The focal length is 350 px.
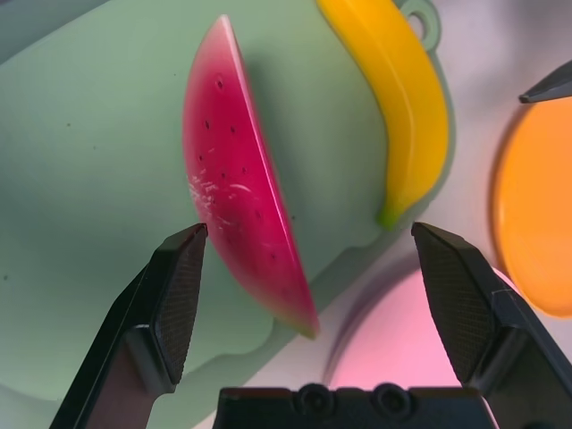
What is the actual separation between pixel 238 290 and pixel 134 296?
11.4cm

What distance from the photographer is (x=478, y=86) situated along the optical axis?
252mm

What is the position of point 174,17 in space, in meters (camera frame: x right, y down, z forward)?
(-0.055, -0.101, 0.179)

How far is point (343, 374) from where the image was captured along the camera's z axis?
8.53 inches

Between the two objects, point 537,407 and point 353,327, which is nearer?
point 537,407

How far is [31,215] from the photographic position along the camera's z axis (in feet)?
0.525

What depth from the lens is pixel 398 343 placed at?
0.762 feet

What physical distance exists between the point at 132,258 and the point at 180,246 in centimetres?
8.7

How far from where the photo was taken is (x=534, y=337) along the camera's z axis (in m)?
0.072

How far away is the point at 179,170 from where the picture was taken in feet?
0.600

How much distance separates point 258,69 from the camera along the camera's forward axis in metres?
0.196

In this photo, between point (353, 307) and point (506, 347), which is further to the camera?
point (353, 307)

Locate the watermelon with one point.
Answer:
[238, 196]

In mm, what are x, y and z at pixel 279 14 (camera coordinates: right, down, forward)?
(-1, -114, 199)

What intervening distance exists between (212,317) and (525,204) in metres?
0.249

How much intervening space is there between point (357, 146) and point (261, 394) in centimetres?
18.2

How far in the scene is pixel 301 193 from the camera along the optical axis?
0.209 m

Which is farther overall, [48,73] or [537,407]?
[48,73]
